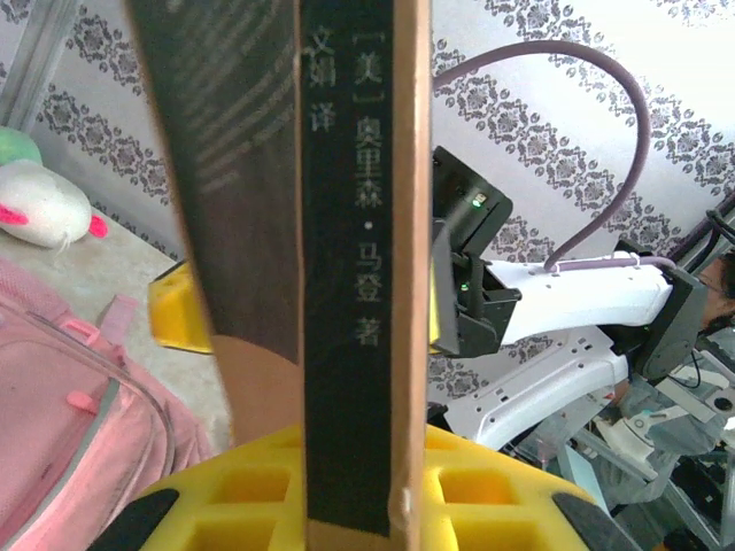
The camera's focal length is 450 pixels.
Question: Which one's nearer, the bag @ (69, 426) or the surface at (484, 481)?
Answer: The surface at (484, 481)

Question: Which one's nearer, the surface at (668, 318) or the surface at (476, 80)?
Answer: The surface at (668, 318)

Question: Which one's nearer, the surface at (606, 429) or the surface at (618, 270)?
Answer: The surface at (618, 270)

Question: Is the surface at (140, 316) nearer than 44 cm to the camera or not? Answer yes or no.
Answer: No

